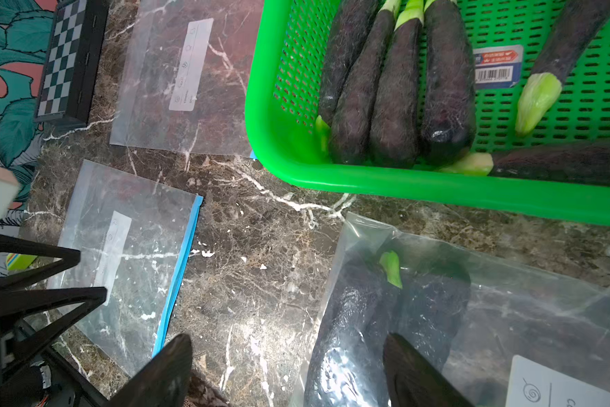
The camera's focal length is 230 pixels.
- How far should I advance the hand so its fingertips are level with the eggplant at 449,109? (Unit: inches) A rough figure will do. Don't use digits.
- five inches
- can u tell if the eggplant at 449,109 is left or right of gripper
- right
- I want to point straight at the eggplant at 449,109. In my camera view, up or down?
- up
